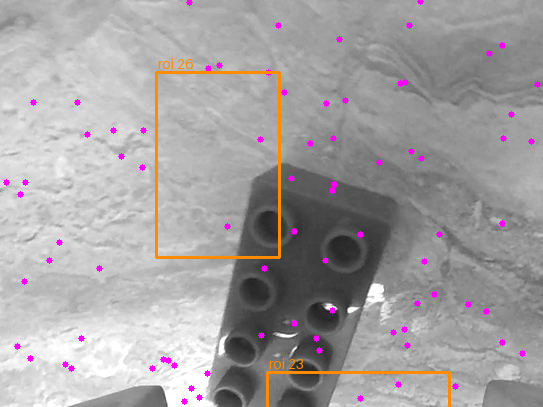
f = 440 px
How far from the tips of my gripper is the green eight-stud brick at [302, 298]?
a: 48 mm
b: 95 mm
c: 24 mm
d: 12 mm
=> c
